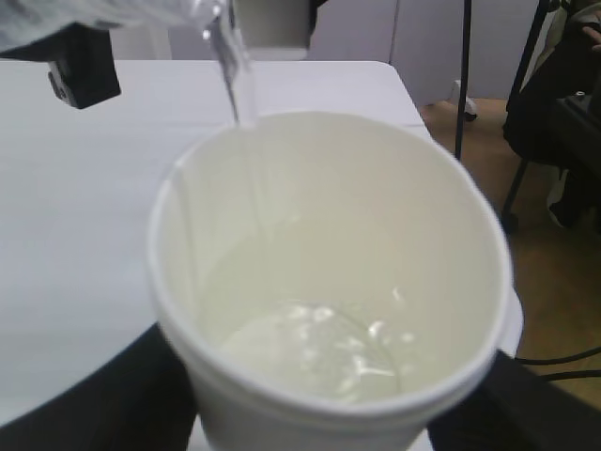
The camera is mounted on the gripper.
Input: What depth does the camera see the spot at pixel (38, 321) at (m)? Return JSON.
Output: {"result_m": 0.240}
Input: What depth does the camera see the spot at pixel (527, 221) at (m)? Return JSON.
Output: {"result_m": 1.377}
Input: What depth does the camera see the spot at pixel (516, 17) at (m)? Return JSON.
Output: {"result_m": 1.557}
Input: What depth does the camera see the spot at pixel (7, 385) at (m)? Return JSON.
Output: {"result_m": 0.210}
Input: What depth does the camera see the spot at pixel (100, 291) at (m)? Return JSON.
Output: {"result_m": 0.256}
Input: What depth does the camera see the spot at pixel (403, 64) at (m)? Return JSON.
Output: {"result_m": 1.570}
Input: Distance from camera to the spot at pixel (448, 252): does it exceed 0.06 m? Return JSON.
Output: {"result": true}
